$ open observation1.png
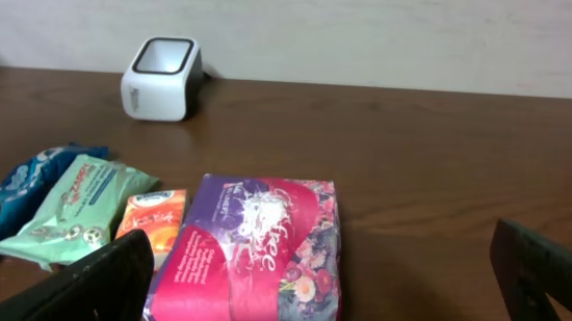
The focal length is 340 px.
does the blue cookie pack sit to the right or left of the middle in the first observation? left
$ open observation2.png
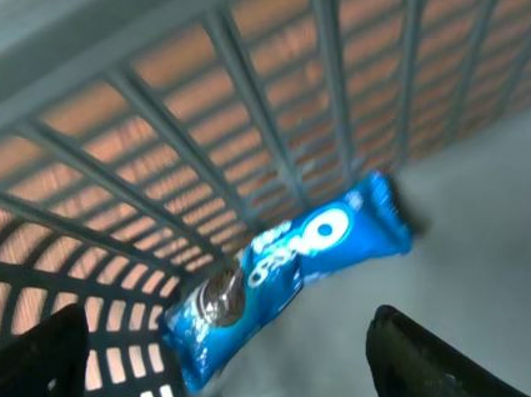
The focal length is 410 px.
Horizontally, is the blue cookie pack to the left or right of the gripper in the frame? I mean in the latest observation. right
